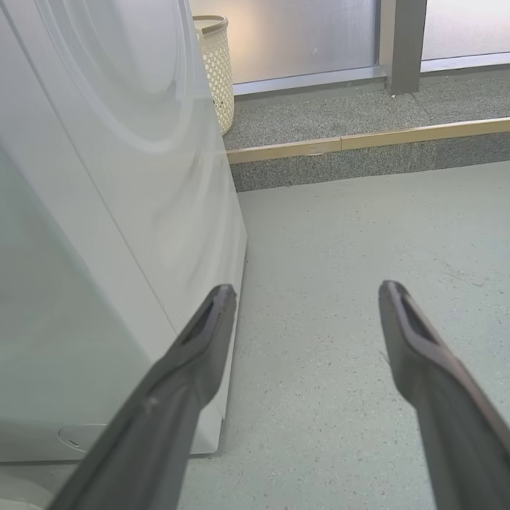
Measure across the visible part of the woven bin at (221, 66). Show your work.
Physical size ~ 24.1 cm
Edge pixels: (209, 16), (233, 114)
Apparent size = sqrt((233 - 209)**2 + (114 - 16)**2) = 101 px
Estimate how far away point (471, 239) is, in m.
0.771
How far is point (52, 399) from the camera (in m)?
0.341
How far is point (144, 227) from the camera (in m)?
0.327
